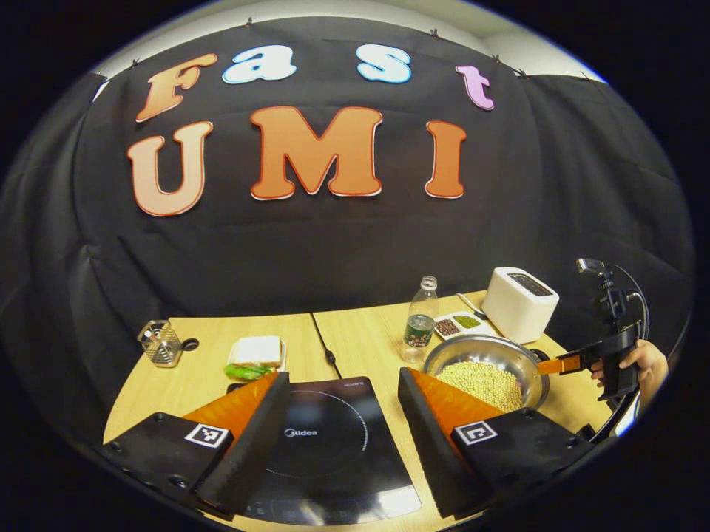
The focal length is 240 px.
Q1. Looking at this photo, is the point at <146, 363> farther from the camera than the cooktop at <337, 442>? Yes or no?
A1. Yes

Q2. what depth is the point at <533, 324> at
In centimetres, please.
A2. 40.1 cm

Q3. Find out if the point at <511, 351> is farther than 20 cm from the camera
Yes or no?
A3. Yes

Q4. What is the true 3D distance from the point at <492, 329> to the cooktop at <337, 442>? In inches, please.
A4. 19.9 in

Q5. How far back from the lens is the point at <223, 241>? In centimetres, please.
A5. 60.2 cm

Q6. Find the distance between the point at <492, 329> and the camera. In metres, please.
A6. 0.548 m

